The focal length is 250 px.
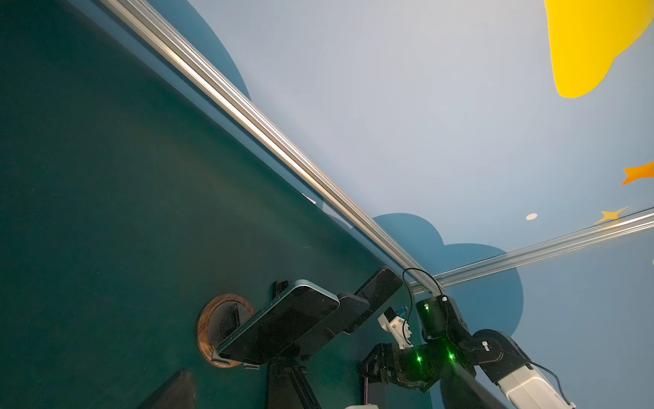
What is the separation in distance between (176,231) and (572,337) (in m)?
0.929

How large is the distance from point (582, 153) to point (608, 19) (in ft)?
0.800

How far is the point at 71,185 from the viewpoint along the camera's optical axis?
0.880 ft

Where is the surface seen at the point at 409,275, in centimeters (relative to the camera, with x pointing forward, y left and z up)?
(87.4, -28.8, -24.0)

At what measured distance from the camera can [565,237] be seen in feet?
2.364

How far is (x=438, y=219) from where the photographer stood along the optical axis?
69.3 centimetres

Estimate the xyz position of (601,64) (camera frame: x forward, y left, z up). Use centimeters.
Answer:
(42.4, -41.7, 19.7)

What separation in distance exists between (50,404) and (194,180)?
0.285m

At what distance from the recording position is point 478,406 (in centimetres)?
6.8

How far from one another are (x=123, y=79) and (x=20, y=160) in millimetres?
182

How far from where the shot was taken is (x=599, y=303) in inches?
25.15

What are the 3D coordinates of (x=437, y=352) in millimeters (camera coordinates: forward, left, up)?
(412, -189, -238)

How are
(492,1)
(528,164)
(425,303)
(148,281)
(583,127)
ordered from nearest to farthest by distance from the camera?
(148,281) → (492,1) → (425,303) → (583,127) → (528,164)

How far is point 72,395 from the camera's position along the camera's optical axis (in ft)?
0.650

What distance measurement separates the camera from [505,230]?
71.6cm

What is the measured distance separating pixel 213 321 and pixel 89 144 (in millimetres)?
256

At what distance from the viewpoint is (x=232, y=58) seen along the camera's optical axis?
0.423 metres

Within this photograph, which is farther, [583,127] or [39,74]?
[583,127]

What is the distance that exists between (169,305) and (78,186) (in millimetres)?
162

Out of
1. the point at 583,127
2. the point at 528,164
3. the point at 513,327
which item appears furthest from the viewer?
the point at 513,327

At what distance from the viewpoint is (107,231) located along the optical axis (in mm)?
274

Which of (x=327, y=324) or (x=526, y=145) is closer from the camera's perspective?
(x=327, y=324)
